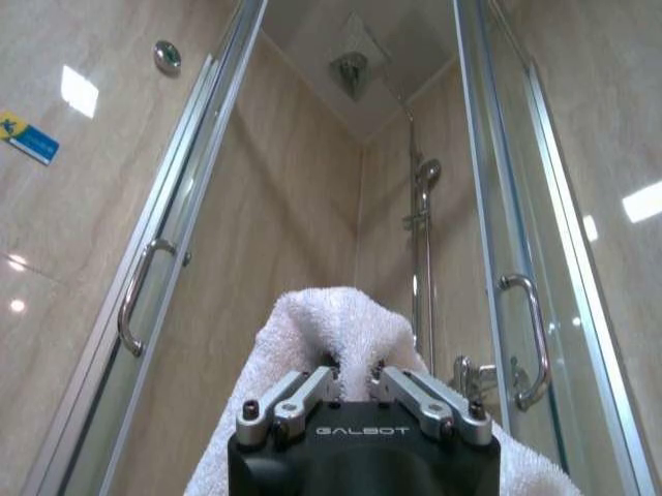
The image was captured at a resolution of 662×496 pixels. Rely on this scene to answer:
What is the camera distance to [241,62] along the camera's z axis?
0.835m

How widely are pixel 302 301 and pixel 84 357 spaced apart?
2.737ft

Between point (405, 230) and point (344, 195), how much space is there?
1.360 ft

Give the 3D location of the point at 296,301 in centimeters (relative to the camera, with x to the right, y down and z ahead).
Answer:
(-2.4, 2.3, 22.0)

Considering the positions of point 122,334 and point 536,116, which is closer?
point 122,334

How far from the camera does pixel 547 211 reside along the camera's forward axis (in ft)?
2.902

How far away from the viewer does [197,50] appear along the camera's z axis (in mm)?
1314

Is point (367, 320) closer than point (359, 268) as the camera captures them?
Yes

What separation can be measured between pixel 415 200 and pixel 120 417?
1148 millimetres

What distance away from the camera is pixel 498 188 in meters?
0.601

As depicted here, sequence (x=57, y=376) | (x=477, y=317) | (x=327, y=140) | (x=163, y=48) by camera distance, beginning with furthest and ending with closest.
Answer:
(x=327, y=140), (x=163, y=48), (x=477, y=317), (x=57, y=376)

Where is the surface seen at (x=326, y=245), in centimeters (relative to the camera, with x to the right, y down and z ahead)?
(-3.2, -2.9, 150.1)

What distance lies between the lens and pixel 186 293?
1.026 metres

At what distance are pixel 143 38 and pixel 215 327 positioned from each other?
80.0cm

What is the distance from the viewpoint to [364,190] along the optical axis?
69.25 inches

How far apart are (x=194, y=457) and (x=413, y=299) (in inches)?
30.75

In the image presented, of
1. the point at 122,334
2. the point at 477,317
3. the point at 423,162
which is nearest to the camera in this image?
the point at 122,334

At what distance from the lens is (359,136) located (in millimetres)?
1866

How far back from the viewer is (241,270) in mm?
1185

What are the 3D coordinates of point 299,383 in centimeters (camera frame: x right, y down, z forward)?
(-1.7, 4.8, 16.6)

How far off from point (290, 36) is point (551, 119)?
112.3cm

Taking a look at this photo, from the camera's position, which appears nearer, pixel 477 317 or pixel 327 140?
pixel 477 317

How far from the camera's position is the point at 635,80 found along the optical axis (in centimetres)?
91.2
